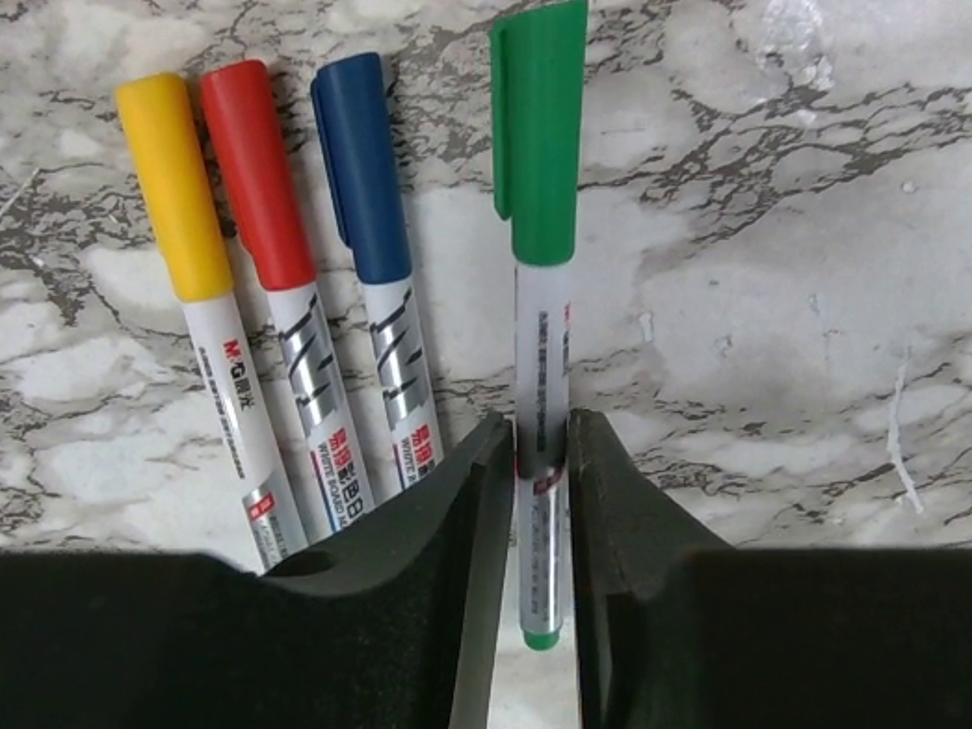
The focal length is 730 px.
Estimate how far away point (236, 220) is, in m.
0.139
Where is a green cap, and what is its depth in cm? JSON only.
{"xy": [538, 47], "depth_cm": 10.5}
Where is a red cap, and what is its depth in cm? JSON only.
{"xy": [236, 92], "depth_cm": 12.8}
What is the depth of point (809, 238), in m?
0.148
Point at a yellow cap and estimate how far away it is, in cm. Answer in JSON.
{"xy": [153, 103], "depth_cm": 12.9}
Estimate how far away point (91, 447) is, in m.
0.166
